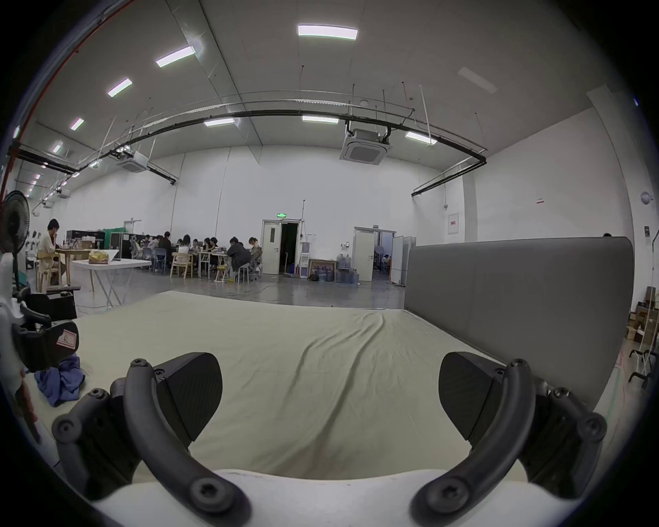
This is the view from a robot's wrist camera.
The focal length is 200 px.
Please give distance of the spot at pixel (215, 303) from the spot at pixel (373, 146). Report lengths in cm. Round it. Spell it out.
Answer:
four hundred thirteen centimetres
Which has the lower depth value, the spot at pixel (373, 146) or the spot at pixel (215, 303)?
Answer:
the spot at pixel (215, 303)
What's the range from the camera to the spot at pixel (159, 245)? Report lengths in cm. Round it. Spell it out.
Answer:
four hundred thirty-two centimetres
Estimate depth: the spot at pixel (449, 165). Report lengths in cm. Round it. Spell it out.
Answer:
six hundred ninety-nine centimetres
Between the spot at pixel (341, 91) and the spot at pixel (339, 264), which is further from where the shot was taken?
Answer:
the spot at pixel (339, 264)
